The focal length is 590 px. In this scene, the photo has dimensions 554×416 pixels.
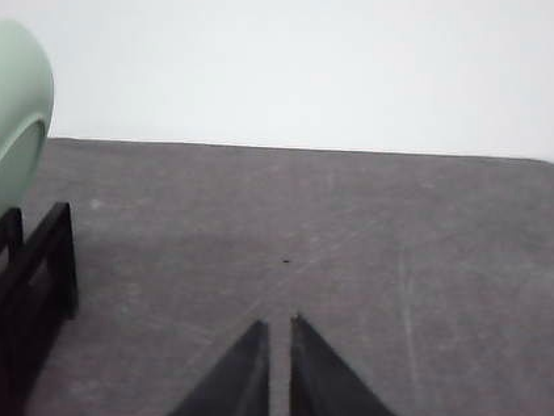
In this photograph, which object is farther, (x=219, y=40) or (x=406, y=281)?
(x=219, y=40)

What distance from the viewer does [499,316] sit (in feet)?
1.384

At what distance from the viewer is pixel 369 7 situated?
682 millimetres

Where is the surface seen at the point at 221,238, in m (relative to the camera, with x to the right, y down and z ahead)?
(-0.047, 0.025, 0.499)

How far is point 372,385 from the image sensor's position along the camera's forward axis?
348 millimetres

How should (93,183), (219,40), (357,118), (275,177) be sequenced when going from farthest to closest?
1. (357,118)
2. (219,40)
3. (275,177)
4. (93,183)

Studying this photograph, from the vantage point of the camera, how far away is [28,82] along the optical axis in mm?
274

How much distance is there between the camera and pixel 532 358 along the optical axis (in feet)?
1.250

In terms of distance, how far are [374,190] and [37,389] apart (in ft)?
1.292

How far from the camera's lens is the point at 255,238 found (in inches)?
19.83

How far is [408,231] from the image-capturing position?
53.7 centimetres

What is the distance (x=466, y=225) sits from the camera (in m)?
0.561

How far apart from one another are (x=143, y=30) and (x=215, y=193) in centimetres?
22.8

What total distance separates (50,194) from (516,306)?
0.412 metres

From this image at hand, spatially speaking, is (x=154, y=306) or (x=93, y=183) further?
(x=93, y=183)

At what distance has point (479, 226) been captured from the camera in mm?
560

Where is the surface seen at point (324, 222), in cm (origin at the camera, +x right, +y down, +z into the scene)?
(4.4, 1.3, 54.1)

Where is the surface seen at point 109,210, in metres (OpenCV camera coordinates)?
(-0.150, 0.002, 0.533)

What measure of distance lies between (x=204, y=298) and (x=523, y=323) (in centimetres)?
22.3

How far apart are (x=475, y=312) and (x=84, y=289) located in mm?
277

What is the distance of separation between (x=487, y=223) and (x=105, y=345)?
37.4 cm

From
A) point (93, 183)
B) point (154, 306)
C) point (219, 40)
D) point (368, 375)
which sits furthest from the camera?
point (219, 40)

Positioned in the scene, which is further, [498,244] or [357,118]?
[357,118]
